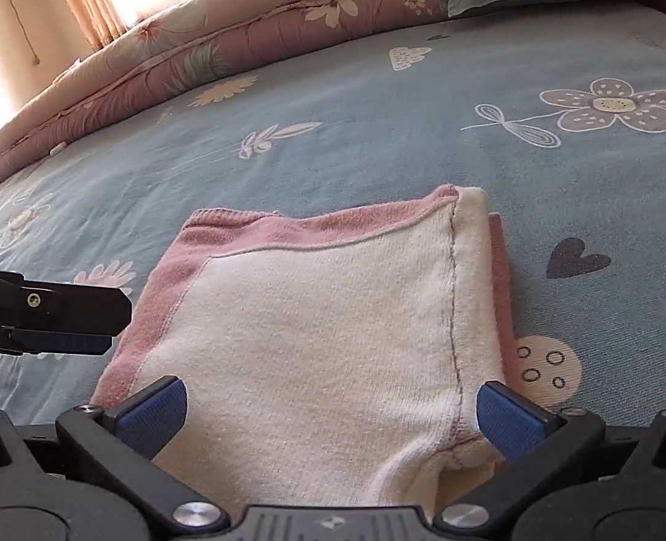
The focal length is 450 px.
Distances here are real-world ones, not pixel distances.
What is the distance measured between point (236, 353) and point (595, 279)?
0.204 m

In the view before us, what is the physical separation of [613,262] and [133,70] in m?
1.133

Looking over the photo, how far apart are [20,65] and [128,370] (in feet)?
9.122

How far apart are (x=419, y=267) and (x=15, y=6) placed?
3.036m

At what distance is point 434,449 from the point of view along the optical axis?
0.148 m

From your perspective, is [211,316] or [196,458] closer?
[196,458]

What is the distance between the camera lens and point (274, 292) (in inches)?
9.82

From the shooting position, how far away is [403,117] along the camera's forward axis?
1.606 feet

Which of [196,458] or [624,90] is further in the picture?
[624,90]

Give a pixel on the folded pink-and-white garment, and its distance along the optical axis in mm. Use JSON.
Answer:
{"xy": [324, 322], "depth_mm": 228}

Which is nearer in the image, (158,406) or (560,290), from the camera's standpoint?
(158,406)

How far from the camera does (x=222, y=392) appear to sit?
199 millimetres

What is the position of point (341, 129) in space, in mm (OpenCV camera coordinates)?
(10, -163, 512)

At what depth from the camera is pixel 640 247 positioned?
23.8cm

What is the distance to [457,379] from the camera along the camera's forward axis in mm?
172

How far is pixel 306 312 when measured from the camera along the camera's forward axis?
23.4cm

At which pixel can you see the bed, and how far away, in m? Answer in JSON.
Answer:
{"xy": [410, 132], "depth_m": 0.455}

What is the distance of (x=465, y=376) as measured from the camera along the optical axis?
17.1 centimetres

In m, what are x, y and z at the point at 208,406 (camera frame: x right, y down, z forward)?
(-0.057, 0.061, 0.195)
